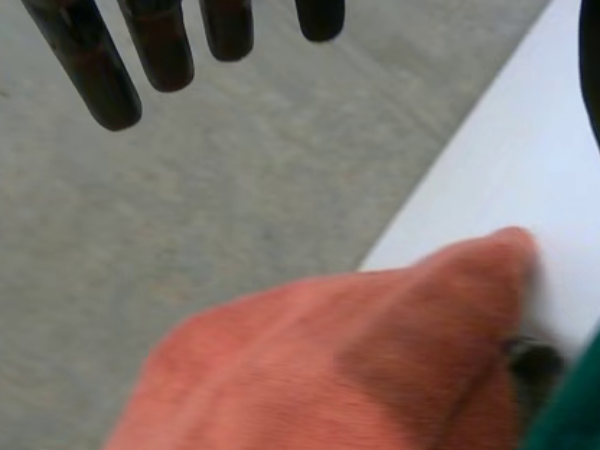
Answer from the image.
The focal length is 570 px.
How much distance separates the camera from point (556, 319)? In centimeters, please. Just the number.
28.5
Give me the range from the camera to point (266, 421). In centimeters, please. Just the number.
23.1
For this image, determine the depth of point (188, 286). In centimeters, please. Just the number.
57.8
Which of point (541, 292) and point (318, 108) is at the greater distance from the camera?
point (318, 108)
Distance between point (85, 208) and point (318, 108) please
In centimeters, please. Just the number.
24.9
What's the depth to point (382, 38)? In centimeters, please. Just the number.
60.0
